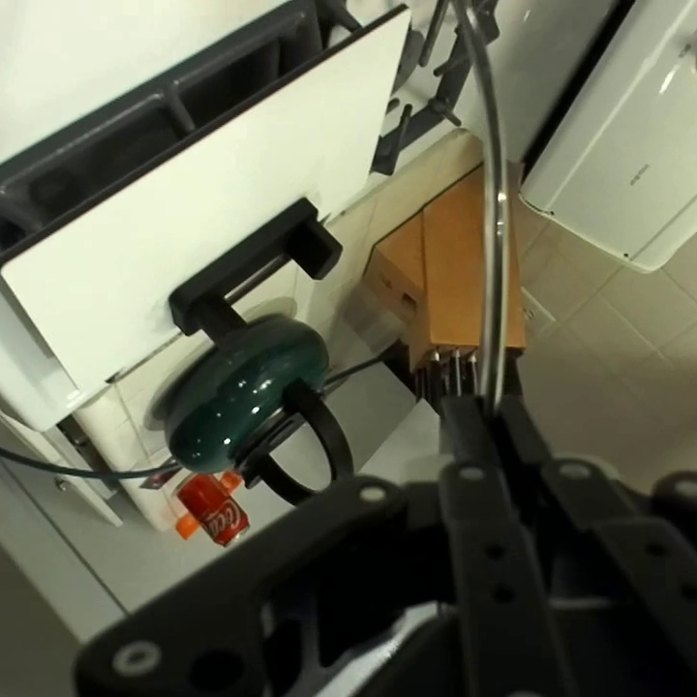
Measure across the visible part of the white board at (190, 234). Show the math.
True span ≈ 30.1 cm
Edges: (40, 332), (384, 109)
Span in the image = √((384 - 40)² + (332 - 109)²) = 410 px
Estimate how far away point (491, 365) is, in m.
0.169
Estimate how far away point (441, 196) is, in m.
0.939
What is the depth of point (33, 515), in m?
1.393
